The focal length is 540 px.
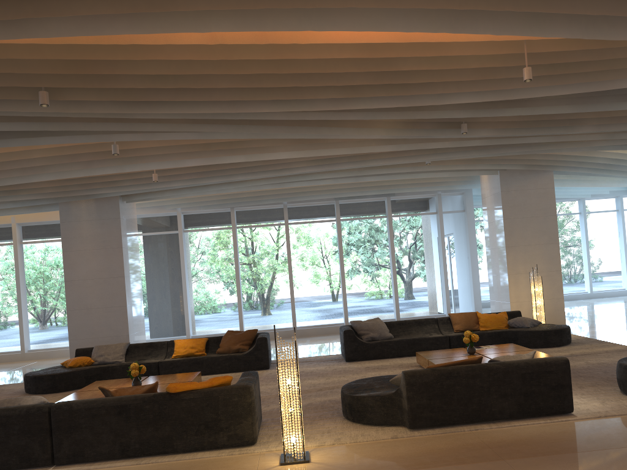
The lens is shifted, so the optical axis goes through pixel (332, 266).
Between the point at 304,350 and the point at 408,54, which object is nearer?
the point at 408,54

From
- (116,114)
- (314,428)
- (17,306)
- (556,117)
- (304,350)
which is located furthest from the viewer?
(17,306)

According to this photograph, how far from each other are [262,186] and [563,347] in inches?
263

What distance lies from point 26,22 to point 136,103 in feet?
6.23

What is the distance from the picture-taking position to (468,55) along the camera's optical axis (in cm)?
602

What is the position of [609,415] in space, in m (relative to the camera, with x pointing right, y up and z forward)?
(2.69, -1.45, 5.28)

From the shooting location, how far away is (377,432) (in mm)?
5313

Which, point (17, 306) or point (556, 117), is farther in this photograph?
point (17, 306)

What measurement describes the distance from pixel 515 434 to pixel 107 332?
30.2 ft

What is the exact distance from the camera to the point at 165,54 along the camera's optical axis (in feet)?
17.6

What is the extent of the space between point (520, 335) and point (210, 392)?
20.5ft

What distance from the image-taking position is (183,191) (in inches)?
447

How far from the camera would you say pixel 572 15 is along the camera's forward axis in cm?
479

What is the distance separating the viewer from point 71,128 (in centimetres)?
632

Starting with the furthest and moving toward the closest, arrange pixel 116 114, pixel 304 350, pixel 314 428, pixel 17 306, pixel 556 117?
pixel 17 306
pixel 304 350
pixel 556 117
pixel 116 114
pixel 314 428

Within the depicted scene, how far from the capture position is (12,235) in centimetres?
1377

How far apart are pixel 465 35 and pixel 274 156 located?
12.7ft

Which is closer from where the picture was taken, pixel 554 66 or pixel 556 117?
pixel 554 66

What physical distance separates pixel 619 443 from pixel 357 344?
539 cm

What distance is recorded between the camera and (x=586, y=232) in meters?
18.8

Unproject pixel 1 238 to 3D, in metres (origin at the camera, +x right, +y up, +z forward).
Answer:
(-8.51, 0.72, 13.97)

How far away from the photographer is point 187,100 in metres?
5.86

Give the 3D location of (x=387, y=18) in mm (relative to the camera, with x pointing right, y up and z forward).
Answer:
(446, 1986, 4352)
